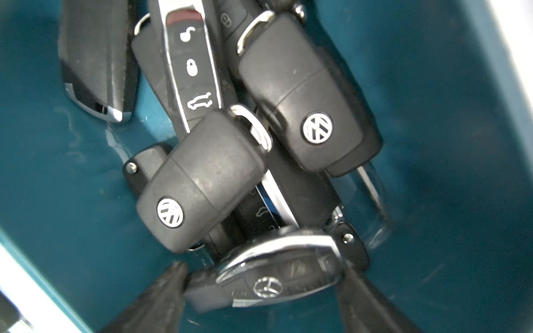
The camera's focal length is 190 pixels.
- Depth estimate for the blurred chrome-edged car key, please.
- 8.0 cm
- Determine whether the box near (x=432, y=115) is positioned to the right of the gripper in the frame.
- yes
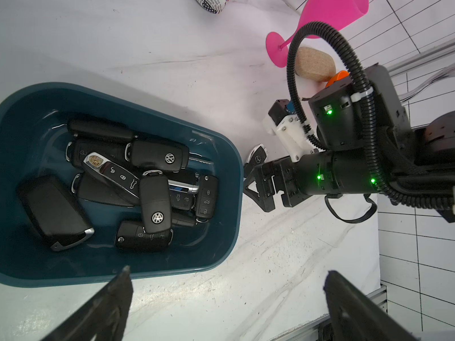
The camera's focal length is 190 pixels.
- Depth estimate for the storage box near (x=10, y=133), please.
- 15.7 cm
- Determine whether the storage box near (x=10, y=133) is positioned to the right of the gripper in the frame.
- no
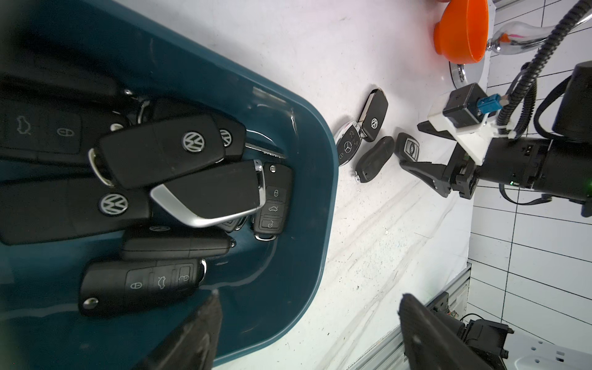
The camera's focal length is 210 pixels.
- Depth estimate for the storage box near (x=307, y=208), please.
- 19.8 cm
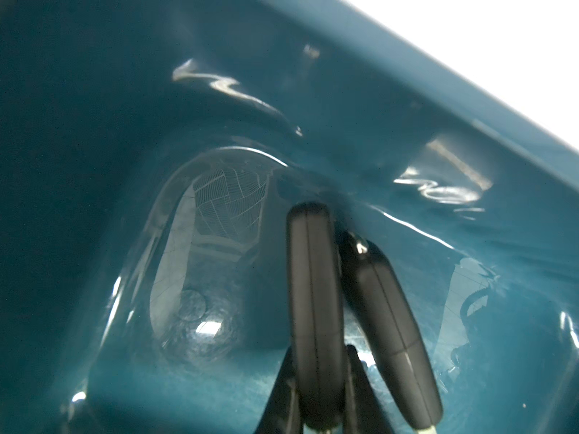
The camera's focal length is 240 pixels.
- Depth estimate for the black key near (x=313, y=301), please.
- 6.5 cm
